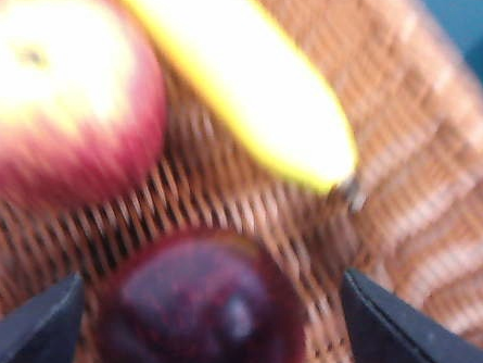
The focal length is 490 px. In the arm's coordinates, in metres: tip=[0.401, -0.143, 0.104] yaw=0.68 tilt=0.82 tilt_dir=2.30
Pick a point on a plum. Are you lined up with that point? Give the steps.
Plum: pixel (204, 328)
Spot straight below the gripper: (219, 290)
Offset right in the image ≈ -0.004 m
Offset up in the image ≈ -0.010 m
Image right, in the arm's axes = (cos(yaw), sin(yaw)) = (cos(0.68), sin(0.68)) = (0.778, 0.629)
Image up, in the arm's axes = (-sin(yaw), cos(yaw)) = (-0.629, 0.778)
Move = offset right × image right + offset up × image up = -0.004 × (0.778, 0.629) + (-0.010) × (-0.629, 0.778) = (0.003, -0.010) m
New position = tip + move = (0.401, -0.143) + (0.003, -0.010) = (0.404, -0.153) m
Length of the move = √(0.003² + (-0.010)²) = 0.010 m
Lined up (within 0.02 m)? 0.010 < 0.02, so yes
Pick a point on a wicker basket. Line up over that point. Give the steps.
Wicker basket: pixel (422, 230)
Spot straight below the gripper: (219, 290)
Offset right in the image ≈ 0.068 m
Offset up in the image ≈ 0.026 m
Image right, in the arm's axes = (cos(yaw), sin(yaw)) = (cos(0.68), sin(0.68)) = (0.778, 0.629)
Image up, in the arm's axes = (-sin(yaw), cos(yaw)) = (-0.629, 0.778)
Move = offset right × image right + offset up × image up = 0.068 × (0.778, 0.629) + 0.026 × (-0.629, 0.778) = (0.037, 0.063) m
New position = tip + move = (0.401, -0.143) + (0.037, 0.063) = (0.438, -0.080) m
Length of the move = √(0.037² + 0.063²) = 0.073 m
Already lined up (within 0.02 m)? 0.073 ≥ 0.02, so no
